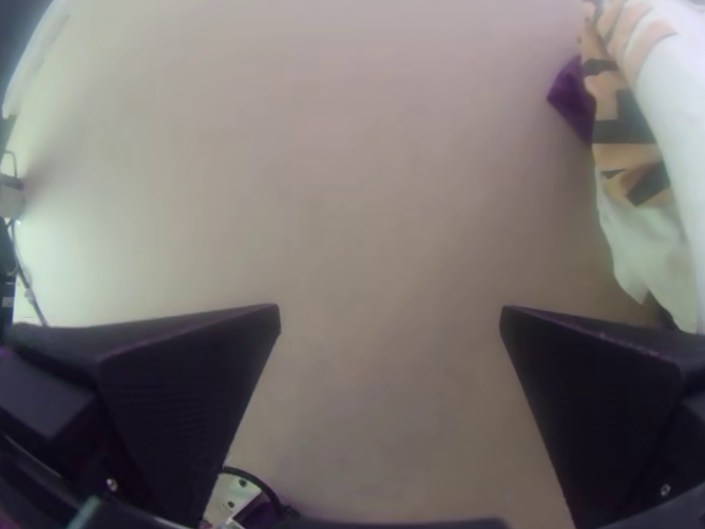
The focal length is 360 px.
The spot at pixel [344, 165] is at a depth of 10.4in.
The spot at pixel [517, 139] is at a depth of 8.9in.
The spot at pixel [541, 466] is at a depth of 8.4in.
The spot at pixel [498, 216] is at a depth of 9.0in.
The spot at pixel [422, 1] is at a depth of 9.8in.
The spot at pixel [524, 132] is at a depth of 8.8in.
